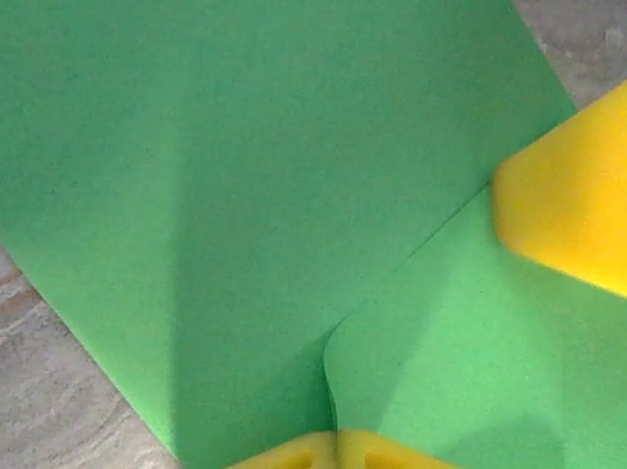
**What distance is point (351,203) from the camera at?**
0.100 m

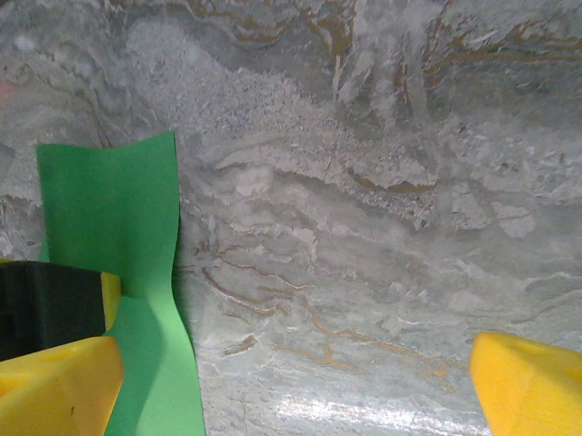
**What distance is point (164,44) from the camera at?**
0.230 m

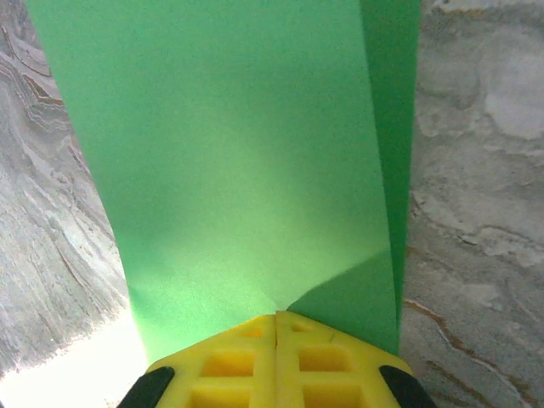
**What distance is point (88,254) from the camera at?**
0.147 m

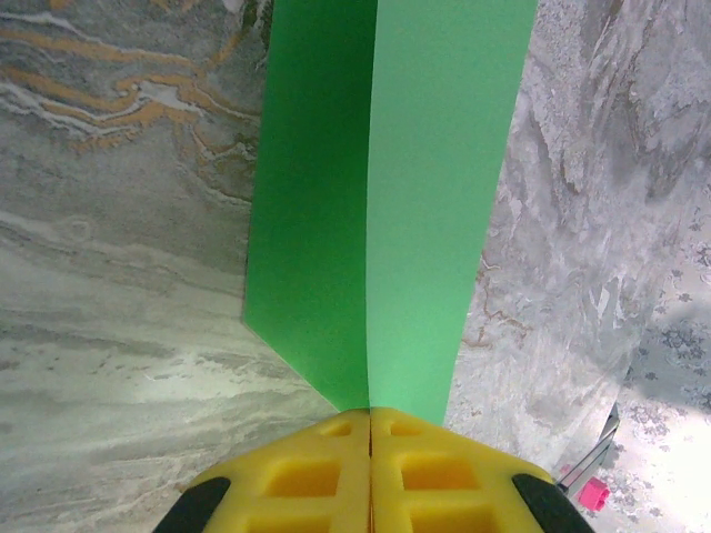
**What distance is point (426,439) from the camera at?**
0.074 m

